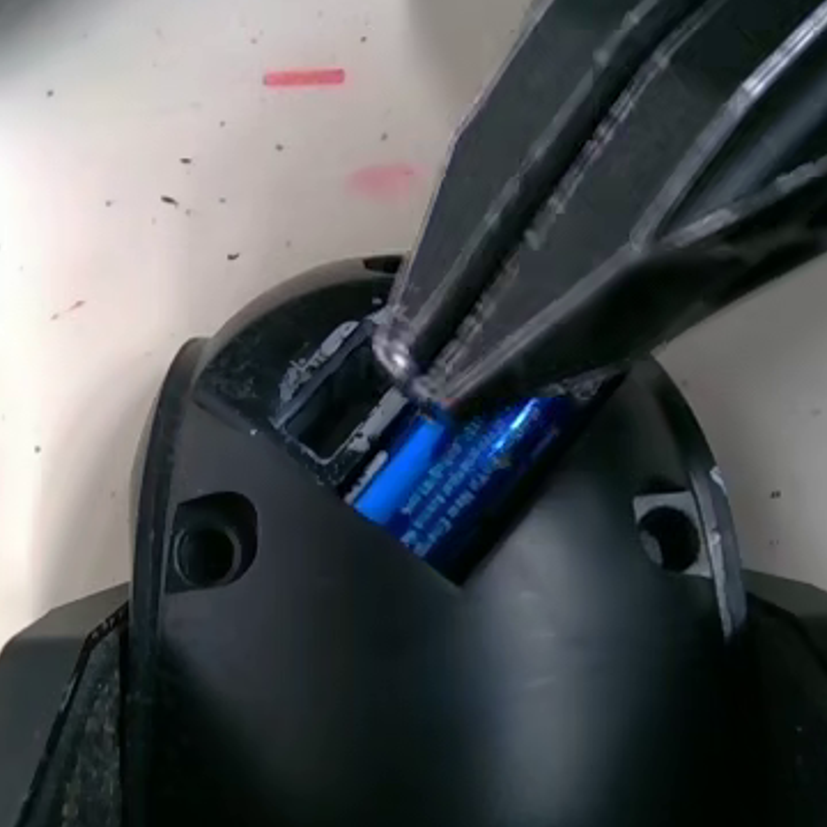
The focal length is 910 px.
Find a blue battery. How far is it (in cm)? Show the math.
Pixel: (444, 483)
Endpoints: (411, 414), (518, 493)
Apparent size = √((518 - 411)² + (493 - 414)²) = 133 px
Real size ≈ 1.2 cm
Depth = focal length × real size / apparent size = 910 × 1.2 / 133 = 8.2 cm
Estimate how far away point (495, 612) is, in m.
0.078
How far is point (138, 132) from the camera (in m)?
0.122
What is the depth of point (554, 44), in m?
0.072
